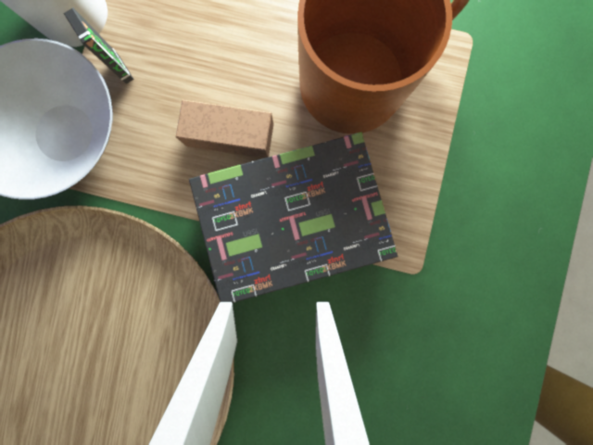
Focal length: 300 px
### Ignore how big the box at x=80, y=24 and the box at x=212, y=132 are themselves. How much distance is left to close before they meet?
About 59 mm

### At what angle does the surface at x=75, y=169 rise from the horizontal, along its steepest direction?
About 38°

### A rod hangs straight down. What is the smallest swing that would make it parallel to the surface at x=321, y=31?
About 2°

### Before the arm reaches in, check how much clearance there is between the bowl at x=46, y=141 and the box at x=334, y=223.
About 69 mm

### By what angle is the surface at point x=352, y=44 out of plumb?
About 90°

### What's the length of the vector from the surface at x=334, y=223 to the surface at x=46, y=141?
About 255 mm

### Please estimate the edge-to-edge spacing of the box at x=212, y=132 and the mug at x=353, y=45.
About 30 mm

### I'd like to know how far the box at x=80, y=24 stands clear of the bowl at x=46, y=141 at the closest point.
About 6 mm

